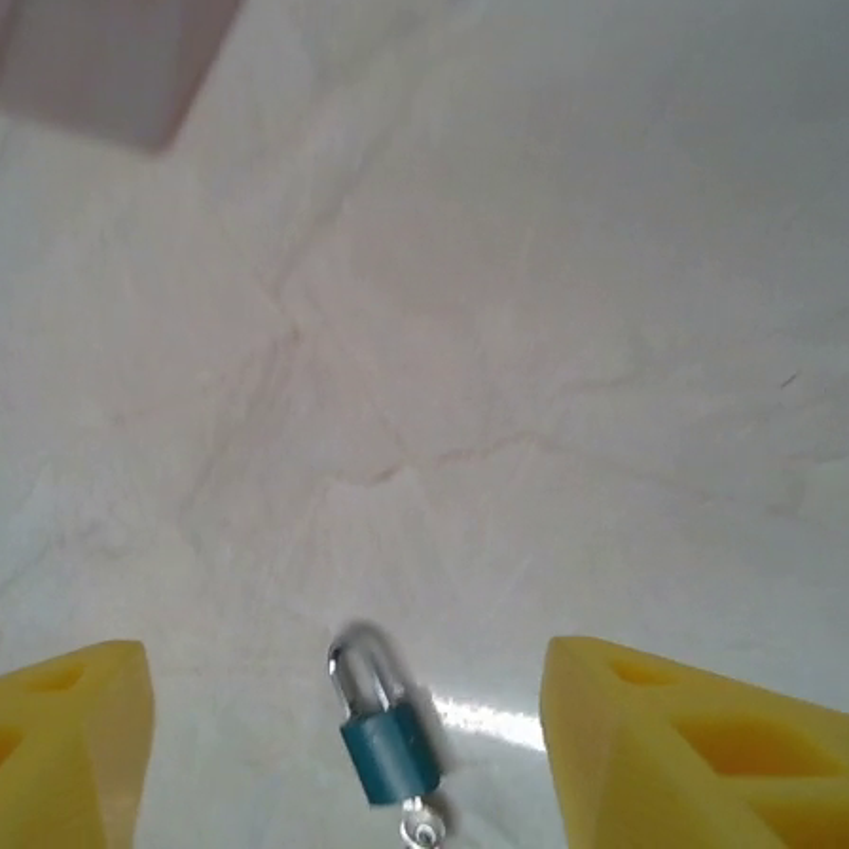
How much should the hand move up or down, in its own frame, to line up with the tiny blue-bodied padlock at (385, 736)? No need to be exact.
down: 11 centimeters

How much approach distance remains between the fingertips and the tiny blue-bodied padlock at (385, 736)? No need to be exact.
roughly 8 centimeters

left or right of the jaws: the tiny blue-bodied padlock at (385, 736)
right

